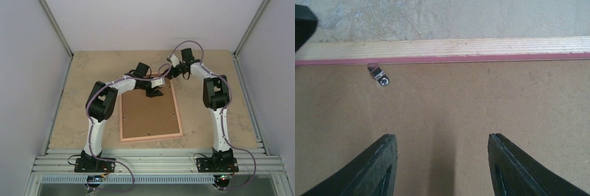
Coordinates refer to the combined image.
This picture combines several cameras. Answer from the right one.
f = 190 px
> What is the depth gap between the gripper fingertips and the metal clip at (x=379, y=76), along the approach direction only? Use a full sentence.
Moving straight along its axis, the tool tip reaches the level of the metal clip at (x=379, y=76) after 7.0 cm.
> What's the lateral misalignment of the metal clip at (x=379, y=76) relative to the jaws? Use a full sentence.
To line the gripper up with the metal clip at (x=379, y=76), it needs to move 5.1 cm left.
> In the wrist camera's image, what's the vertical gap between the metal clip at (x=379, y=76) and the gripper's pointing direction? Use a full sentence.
Aligning the fingers with the metal clip at (x=379, y=76), as seen in the wrist camera, takes a vertical move of 0.5 cm up.
